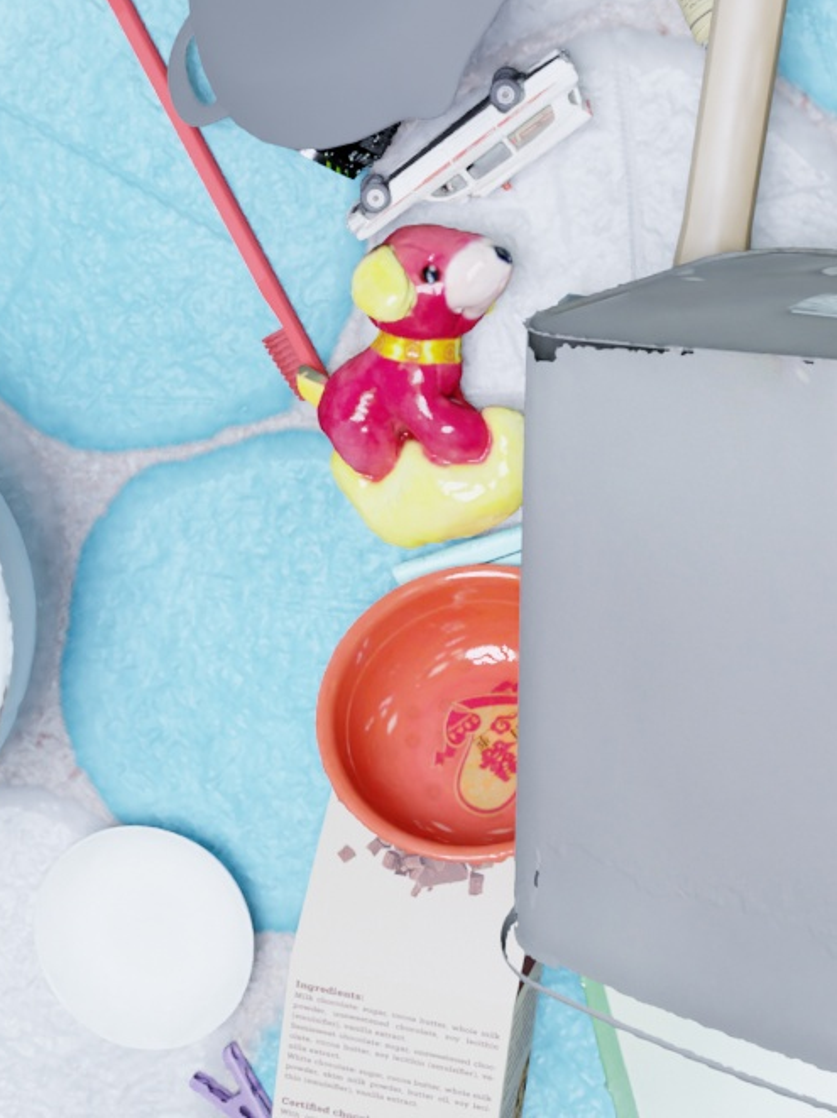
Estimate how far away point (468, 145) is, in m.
0.621
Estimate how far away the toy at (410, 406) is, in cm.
64.5
